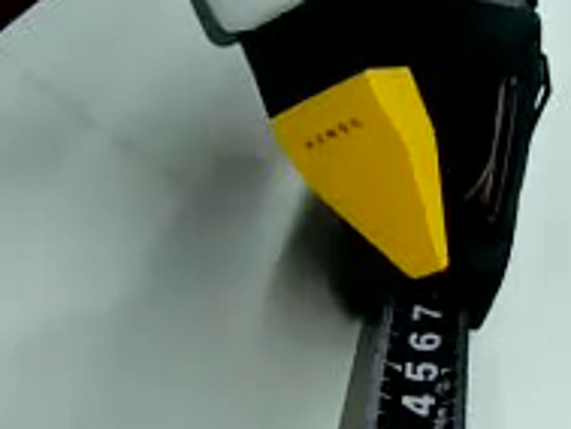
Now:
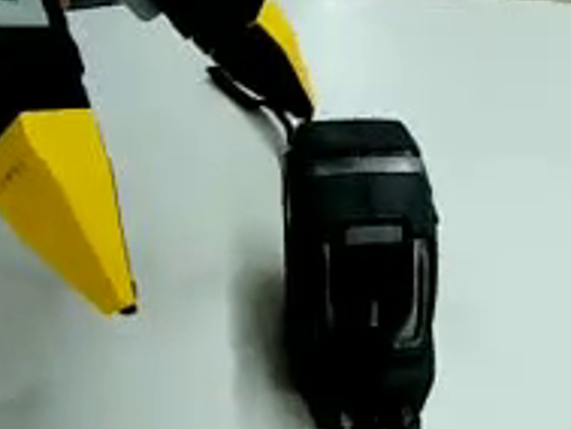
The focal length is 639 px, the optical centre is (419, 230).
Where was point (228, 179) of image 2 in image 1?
hidden
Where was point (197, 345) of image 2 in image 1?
[267, 197]
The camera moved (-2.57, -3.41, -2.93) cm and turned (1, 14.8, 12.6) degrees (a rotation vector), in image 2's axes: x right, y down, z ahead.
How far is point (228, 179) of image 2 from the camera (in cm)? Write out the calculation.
In image 1: hidden, so can't triangulate
Depth ≈ 31.3 cm
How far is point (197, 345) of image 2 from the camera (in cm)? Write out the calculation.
In image 1: (267, 197)
Lens distortion: too large to triangulate
Depth ≈ 23.4 cm
